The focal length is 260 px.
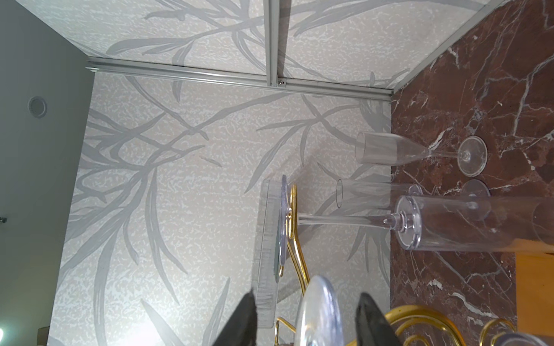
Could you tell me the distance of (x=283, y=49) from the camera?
0.666m

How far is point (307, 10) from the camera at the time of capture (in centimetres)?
51.8

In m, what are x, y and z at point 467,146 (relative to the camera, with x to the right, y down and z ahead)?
(0.355, -0.047, 0.445)

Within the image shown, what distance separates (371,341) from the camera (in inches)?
2.83

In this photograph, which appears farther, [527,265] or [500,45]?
[500,45]

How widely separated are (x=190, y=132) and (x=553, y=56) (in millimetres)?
831

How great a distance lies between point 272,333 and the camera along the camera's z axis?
802 millimetres

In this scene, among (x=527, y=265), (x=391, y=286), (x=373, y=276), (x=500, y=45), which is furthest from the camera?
(x=373, y=276)

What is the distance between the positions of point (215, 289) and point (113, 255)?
30.3cm

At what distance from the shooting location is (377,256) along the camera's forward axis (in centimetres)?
81.5

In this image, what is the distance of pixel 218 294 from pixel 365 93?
74.3 cm

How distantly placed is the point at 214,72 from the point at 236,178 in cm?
32.0

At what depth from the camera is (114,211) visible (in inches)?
32.20

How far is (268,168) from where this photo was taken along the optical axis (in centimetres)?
83.3

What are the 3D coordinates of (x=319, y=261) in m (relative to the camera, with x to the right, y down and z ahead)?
(0.137, 0.255, 0.815)

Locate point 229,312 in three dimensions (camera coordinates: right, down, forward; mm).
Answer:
(-135, 381, 803)

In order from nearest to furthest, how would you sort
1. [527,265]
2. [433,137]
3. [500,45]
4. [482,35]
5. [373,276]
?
[527,265], [500,45], [482,35], [433,137], [373,276]

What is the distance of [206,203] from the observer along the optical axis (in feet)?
2.699

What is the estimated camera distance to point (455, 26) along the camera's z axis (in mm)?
499

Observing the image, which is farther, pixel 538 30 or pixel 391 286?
pixel 391 286

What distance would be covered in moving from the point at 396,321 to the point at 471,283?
13.11 inches

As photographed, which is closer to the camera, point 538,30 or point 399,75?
point 538,30

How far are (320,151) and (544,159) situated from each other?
57.2cm
